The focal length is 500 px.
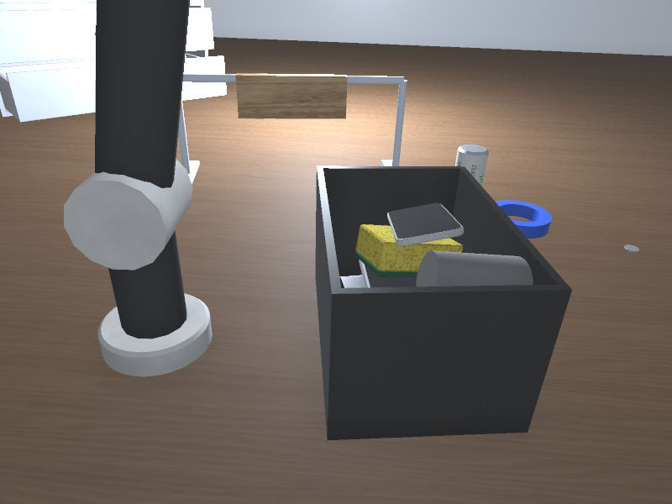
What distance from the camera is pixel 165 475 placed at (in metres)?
0.443

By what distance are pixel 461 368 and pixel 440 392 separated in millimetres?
33

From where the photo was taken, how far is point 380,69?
2359 millimetres

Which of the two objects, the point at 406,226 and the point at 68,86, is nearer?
the point at 406,226

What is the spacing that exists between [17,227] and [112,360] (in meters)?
0.456

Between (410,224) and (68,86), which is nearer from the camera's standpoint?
(410,224)

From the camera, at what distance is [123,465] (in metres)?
0.450

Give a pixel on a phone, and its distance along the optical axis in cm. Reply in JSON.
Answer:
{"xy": [423, 224], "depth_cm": 56.3}

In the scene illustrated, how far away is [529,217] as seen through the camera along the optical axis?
3.063ft

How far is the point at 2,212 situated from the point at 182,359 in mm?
578

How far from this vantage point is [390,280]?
22.19 inches

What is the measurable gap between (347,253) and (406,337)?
0.997 ft

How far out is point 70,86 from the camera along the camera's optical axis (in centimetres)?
140.0

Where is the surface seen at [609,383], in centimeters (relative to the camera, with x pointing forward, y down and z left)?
(56.1, 14.8, -30.7)

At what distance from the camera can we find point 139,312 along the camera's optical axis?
0.533 m

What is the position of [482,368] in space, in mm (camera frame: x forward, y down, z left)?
(450, 105, -132)

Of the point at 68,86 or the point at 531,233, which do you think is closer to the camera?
the point at 531,233

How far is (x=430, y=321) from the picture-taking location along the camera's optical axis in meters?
0.419
